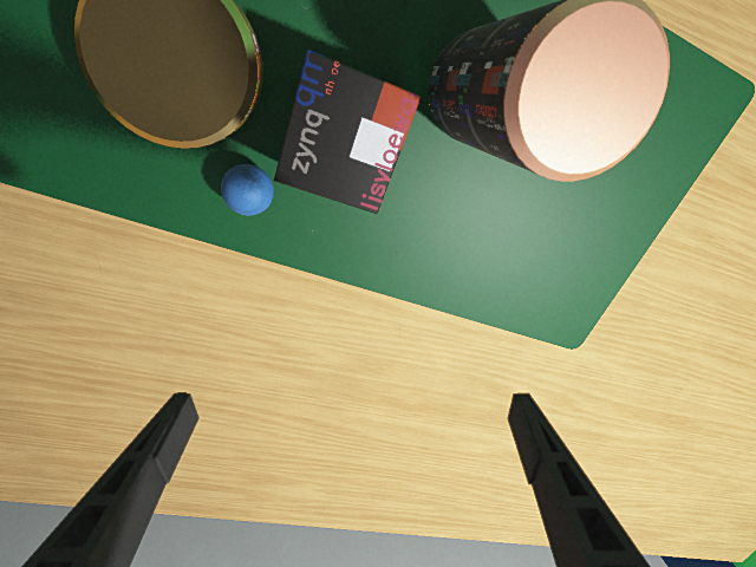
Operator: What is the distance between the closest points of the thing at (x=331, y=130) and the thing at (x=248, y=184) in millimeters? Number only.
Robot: 8
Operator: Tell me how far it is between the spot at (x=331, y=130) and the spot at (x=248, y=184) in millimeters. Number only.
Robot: 63
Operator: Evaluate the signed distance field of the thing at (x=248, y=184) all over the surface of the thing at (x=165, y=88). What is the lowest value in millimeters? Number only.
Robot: 17
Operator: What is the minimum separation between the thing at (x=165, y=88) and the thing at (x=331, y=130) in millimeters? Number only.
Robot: 21
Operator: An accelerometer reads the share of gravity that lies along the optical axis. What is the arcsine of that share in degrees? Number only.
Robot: 62
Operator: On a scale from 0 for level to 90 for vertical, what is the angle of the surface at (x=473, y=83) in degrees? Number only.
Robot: 90
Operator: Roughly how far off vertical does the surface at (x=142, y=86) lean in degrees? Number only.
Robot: 90
